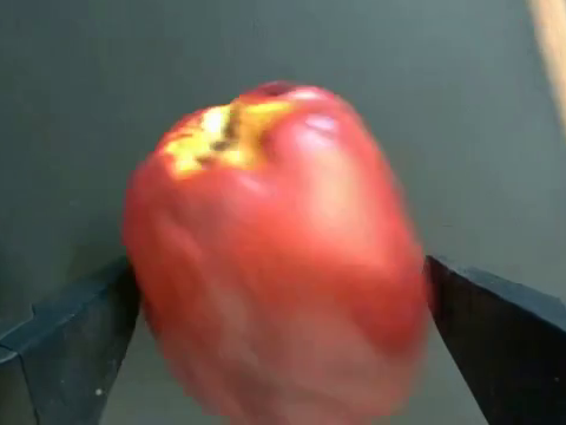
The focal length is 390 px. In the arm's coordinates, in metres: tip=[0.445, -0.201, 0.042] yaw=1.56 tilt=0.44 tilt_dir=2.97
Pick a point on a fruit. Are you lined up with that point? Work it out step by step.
Fruit: at (270, 237)
Going straight down, the gripper lands at: (295, 277)
Gap right in the image ≈ -0.011 m
Gap up in the image ≈ 0.011 m
Image right, in the arm's axes = (cos(yaw), sin(yaw)) = (cos(1.56), sin(1.56)) = (0.011, 1.000)
Image up, in the arm's axes = (-sin(yaw), cos(yaw)) = (-1.000, 0.011)
Move = gap right * image right + gap up * image up = -0.011 * (0.011, 1.000) + 0.011 * (-1.000, 0.011) = (-0.011, -0.011) m
Goal = tip + move = (0.445, -0.201) + (-0.011, -0.011) = (0.434, -0.212) m
Distance to move = sqrt((-0.011)^2 + (-0.011)^2) = 0.016 m
Lined up (within 0.02 m)? 0.016 < 0.02, so yes
